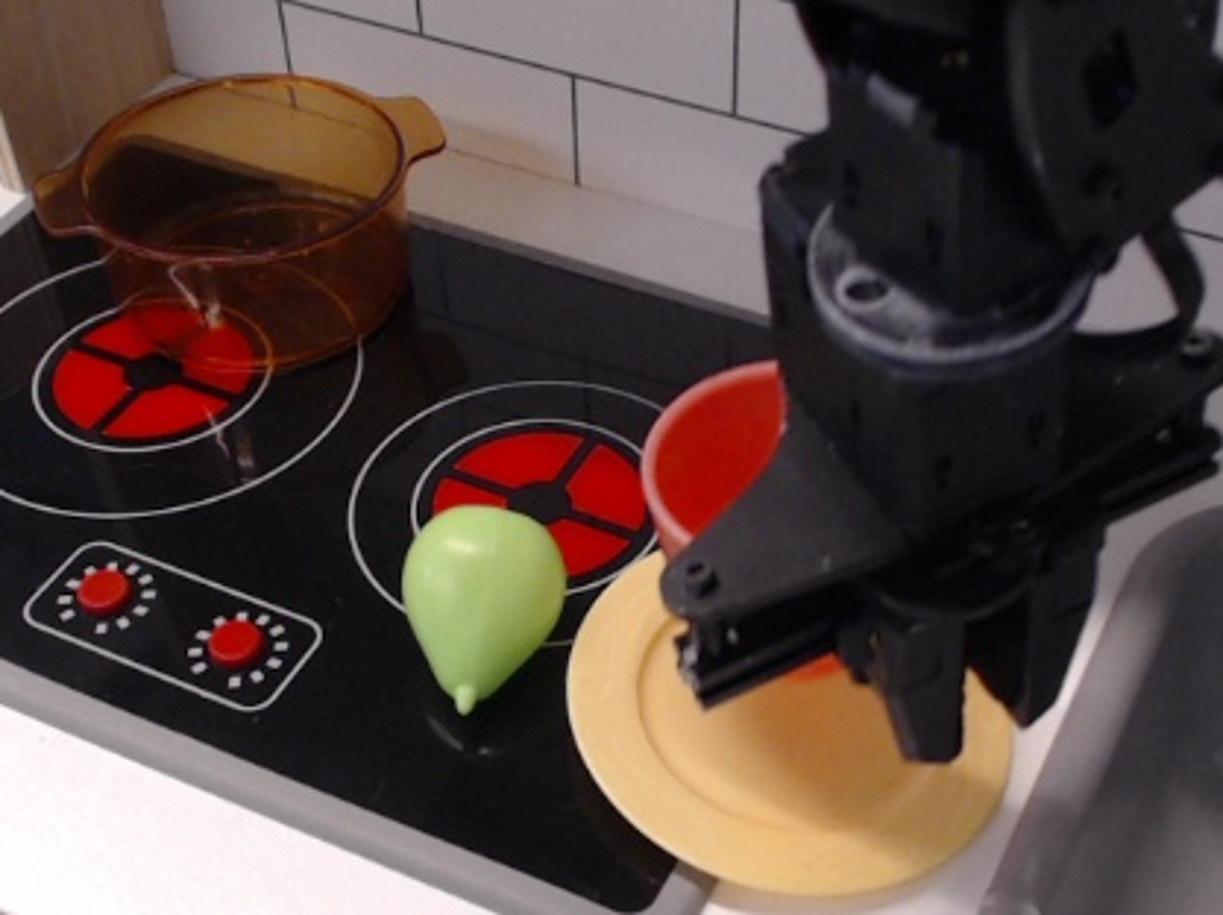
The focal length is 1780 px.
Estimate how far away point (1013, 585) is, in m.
0.299
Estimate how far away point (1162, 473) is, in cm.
30.5
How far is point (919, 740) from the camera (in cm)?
31.7
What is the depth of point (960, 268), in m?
0.231
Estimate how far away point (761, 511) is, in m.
0.285
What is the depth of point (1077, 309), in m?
0.241
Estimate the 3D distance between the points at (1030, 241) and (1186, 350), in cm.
7.1
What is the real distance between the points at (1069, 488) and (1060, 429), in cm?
2.5
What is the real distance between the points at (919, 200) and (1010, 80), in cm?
2.9
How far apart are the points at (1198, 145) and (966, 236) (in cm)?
3.3
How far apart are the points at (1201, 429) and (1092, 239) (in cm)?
8.8
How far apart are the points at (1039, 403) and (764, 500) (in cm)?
4.7
